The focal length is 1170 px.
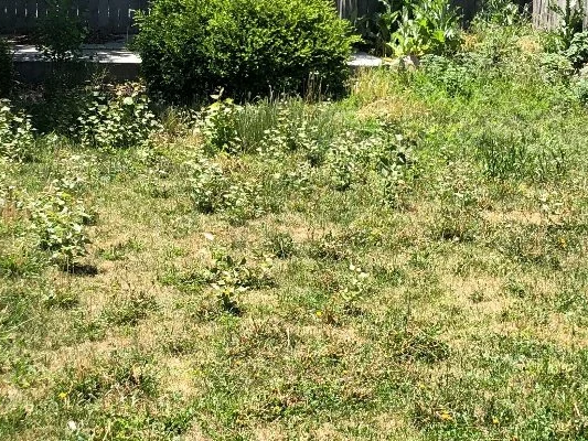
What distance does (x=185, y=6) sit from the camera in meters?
11.9

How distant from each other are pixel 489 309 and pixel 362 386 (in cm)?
130

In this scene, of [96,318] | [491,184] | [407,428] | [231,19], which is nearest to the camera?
[407,428]

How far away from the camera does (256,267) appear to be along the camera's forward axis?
7050 mm

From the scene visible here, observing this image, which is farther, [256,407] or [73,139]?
[73,139]

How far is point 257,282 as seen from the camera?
684 cm

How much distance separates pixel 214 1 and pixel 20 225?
4.85 meters

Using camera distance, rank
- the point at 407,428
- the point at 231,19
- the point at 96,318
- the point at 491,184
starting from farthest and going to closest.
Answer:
the point at 231,19
the point at 491,184
the point at 96,318
the point at 407,428

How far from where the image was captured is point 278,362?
18.7 ft

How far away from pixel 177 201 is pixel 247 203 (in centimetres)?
57

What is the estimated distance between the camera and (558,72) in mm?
12393

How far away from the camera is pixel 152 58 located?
11.8 meters

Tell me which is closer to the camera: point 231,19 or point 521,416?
point 521,416

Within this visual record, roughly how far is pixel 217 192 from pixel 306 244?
4.23 ft

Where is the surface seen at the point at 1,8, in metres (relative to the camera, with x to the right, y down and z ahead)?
(-4.19, -3.04, 16.69)

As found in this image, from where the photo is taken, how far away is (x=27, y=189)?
8660 mm

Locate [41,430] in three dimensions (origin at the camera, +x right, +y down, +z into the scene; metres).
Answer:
(-1.07, 0.89, 4.94)

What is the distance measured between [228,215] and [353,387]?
2.97 metres

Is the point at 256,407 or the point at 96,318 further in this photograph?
the point at 96,318

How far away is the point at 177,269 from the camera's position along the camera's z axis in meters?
7.09

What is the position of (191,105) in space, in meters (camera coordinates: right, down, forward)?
(-1.02, -1.15, 11.65)

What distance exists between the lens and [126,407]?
5.16 metres

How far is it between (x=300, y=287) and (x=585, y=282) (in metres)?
1.65
